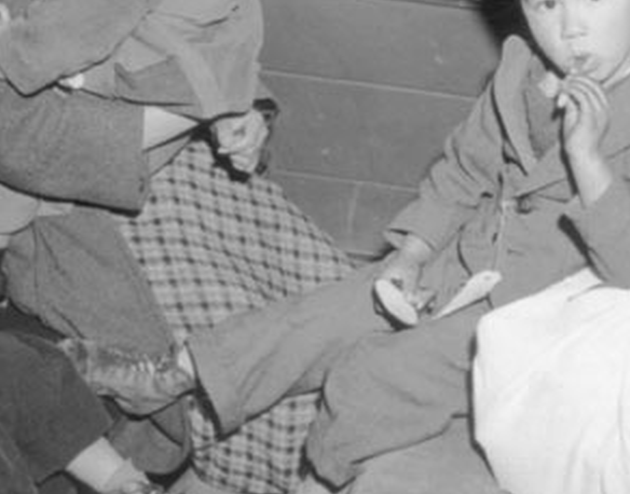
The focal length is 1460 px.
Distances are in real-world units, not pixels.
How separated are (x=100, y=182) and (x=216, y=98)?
253mm

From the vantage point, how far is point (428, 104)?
10.5ft

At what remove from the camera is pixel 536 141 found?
255cm

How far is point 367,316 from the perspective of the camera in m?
2.61

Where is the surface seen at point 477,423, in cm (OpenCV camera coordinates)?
(25, 27, 224)

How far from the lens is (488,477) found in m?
2.42

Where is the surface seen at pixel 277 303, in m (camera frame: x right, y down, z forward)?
(-0.07, 0.10, 2.66)

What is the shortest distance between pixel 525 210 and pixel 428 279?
0.74 feet

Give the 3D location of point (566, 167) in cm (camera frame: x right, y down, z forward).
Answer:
(42, -13, 245)

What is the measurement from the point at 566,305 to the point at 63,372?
88cm

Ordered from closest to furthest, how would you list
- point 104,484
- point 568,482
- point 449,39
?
1. point 568,482
2. point 104,484
3. point 449,39

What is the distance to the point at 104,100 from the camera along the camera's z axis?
102 inches

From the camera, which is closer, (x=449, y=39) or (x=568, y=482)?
(x=568, y=482)

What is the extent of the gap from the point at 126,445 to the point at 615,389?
41.5 inches

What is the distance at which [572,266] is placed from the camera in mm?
2476

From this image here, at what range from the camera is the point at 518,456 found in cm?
220

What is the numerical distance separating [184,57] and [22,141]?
31 cm

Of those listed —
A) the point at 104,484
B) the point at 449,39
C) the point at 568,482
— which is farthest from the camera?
the point at 449,39

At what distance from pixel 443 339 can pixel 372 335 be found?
5.5 inches

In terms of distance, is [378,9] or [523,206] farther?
[378,9]

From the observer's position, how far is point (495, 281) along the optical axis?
246 cm

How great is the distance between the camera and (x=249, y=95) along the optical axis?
8.76 feet
